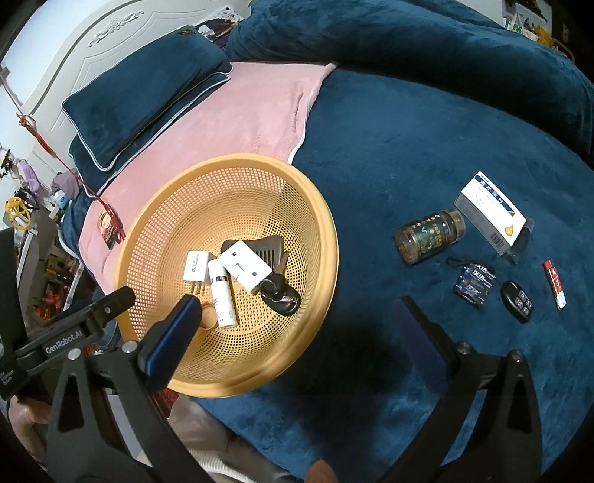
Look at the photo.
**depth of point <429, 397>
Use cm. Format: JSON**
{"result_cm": 17.3}

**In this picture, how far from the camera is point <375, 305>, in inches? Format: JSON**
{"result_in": 9.5}

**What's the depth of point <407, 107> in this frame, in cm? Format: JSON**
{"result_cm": 38.7}

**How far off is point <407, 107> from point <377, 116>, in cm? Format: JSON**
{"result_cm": 8.4}

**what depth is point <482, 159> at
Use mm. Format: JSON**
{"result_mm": 285}

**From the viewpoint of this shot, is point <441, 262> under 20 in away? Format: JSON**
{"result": true}

